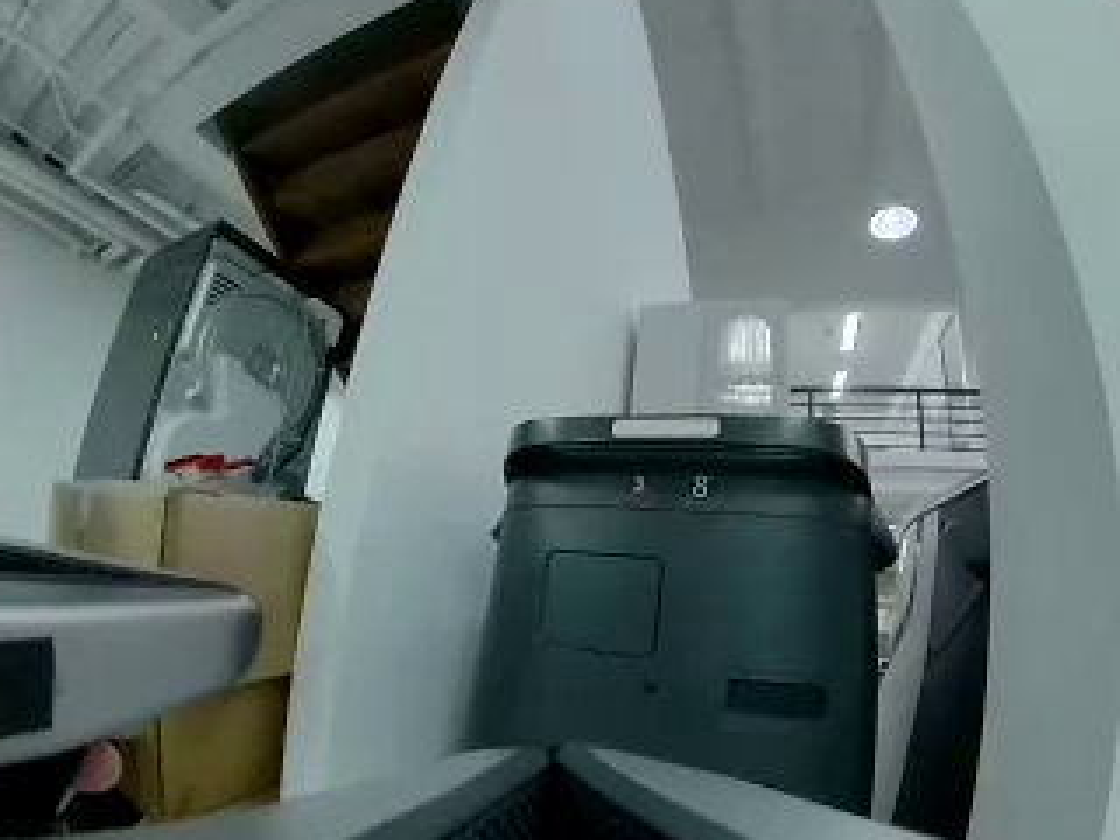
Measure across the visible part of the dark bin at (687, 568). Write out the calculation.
Real size ≈ 48.6 cm
Edge pixels: (499, 565), (873, 621)
Size in the image = √((873 − 499)² + (621 − 565)²) = 378 px
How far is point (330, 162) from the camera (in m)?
1.802
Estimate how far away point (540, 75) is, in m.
1.147
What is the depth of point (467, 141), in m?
0.887
